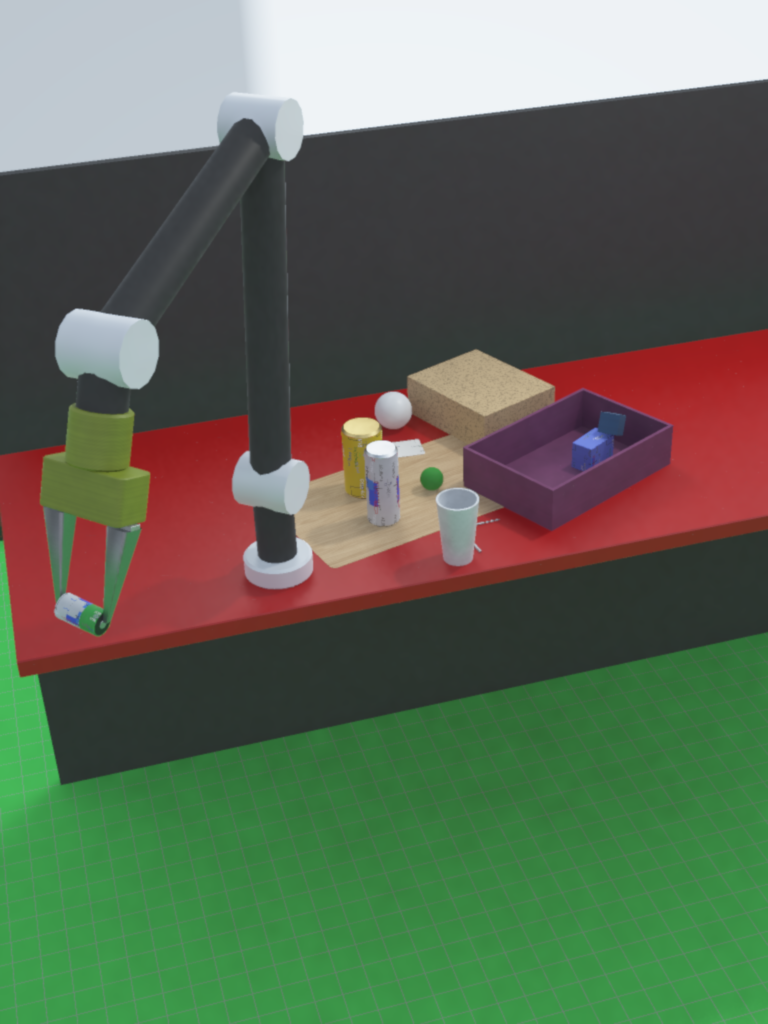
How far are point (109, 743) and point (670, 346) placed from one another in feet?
4.812

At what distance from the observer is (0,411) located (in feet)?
8.646

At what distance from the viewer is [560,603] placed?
325.5 centimetres

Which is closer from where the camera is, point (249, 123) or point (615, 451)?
point (249, 123)

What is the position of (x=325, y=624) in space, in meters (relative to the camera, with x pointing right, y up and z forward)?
(-0.128, -0.247, 3.096)

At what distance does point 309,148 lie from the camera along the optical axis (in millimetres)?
2548

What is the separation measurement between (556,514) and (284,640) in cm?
101.5

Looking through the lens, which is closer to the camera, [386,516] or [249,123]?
[249,123]

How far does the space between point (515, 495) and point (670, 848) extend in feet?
3.296

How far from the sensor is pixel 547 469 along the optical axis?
7.913 ft

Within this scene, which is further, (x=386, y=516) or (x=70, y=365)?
(x=386, y=516)

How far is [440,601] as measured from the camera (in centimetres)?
315.4

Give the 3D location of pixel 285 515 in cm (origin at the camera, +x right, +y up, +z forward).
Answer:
(-14.7, -0.5, 210.3)

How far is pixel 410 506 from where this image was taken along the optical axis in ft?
7.649

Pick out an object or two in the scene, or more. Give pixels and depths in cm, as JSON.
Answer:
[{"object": "can", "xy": [382, 483], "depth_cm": 223.3}, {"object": "ball", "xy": [393, 410], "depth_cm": 251.8}]

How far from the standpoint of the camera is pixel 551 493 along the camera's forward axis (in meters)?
2.218

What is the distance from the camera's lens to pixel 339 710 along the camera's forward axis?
3231 millimetres

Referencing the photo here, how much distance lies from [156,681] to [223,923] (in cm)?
55.2
